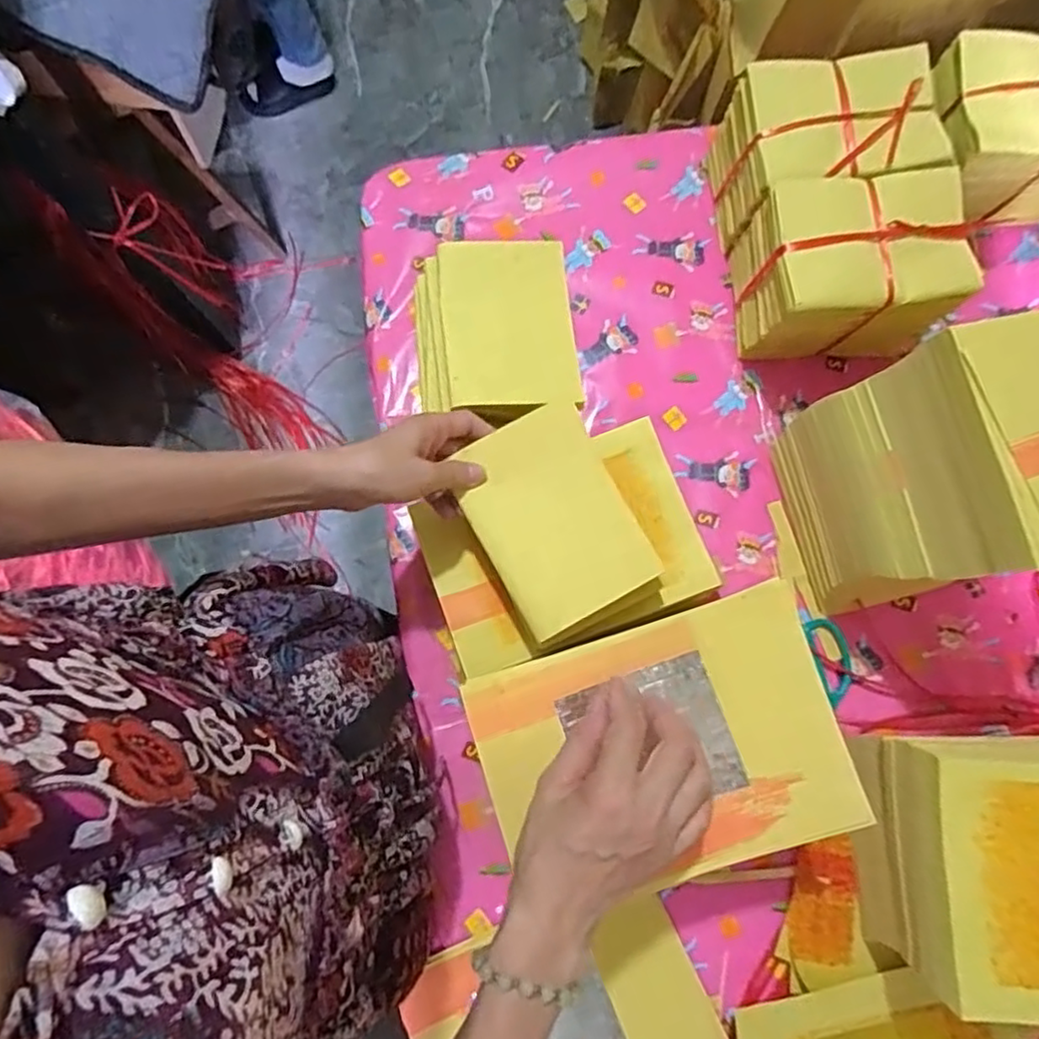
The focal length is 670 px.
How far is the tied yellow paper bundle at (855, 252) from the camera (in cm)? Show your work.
Opposite edges: (727, 265), (980, 267)
Real size ~ 24.0 cm
Size in pixels = sqrt((980 - 727)**2 + (267 - 265)**2) = 253 px
Distance = focal length * real size / size in pixels = 670 * 24.0 / 253 = 63.6 cm
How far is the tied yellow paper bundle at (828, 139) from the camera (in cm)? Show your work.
Opposite edges: (708, 172), (933, 78)
Real size ~ 23.9 cm
Size in pixels = sqrt((933 - 708)**2 + (172 - 78)**2) = 244 px
Distance = focal length * real size / size in pixels = 670 * 23.9 / 244 = 65.6 cm
